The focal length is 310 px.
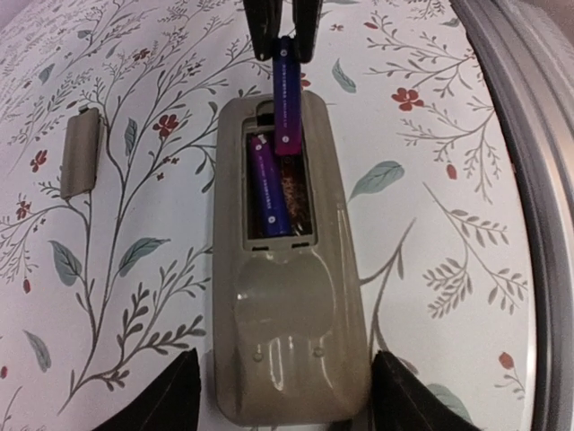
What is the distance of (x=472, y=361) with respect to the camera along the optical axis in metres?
0.092

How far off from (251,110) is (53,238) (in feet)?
0.392

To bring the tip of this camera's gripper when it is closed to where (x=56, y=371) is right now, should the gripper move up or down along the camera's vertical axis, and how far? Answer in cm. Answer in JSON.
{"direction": "down", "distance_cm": 2.0}

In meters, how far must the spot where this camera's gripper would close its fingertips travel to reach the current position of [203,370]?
0.031

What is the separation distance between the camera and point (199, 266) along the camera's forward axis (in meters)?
0.117

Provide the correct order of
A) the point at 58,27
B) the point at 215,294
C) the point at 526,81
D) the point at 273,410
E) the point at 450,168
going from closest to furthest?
the point at 273,410, the point at 215,294, the point at 450,168, the point at 526,81, the point at 58,27

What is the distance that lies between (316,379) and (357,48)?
0.183 meters

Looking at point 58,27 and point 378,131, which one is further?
point 58,27

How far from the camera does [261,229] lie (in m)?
0.106

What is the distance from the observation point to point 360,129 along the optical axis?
0.142 m

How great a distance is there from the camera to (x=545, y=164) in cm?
12.8

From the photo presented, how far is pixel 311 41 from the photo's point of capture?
8.7 centimetres

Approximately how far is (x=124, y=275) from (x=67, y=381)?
0.057m

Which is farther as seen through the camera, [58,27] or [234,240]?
[58,27]

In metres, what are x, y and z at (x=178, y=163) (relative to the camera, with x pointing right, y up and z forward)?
(-0.051, 0.023, 0.140)

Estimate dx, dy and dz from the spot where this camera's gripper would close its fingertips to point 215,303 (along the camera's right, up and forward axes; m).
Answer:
(-0.022, 0.022, 0.000)

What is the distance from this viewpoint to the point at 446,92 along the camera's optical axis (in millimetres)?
153

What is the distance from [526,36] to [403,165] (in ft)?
0.726

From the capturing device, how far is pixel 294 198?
0.118m

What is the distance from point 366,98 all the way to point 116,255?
0.478 feet

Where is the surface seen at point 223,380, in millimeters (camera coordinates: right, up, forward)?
(-19, -52, 83)

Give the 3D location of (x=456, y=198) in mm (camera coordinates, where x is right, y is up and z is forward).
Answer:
(77, 6, 122)

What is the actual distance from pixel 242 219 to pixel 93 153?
4.22 inches

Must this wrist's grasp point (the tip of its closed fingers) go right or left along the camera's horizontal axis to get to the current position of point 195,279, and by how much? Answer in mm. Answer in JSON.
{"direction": "left", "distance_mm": 35}

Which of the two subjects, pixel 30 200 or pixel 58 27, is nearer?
pixel 30 200

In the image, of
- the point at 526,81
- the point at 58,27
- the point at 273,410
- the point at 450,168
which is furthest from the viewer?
the point at 58,27

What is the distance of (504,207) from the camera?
119 millimetres
